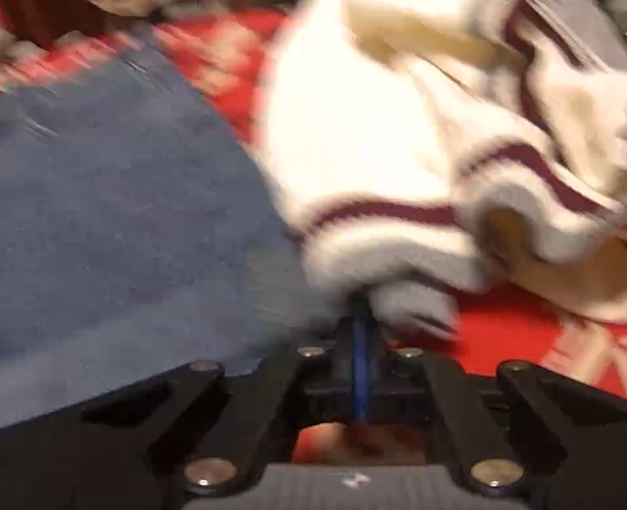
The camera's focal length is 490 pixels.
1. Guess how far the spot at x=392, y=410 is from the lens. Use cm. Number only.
9.3
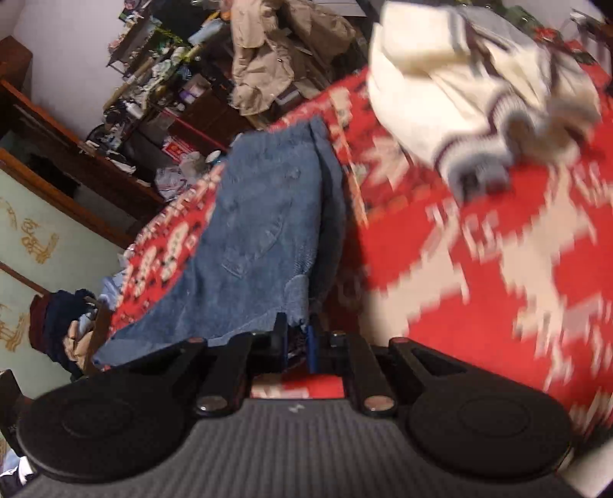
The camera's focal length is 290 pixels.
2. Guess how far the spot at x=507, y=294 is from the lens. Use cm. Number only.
14.8
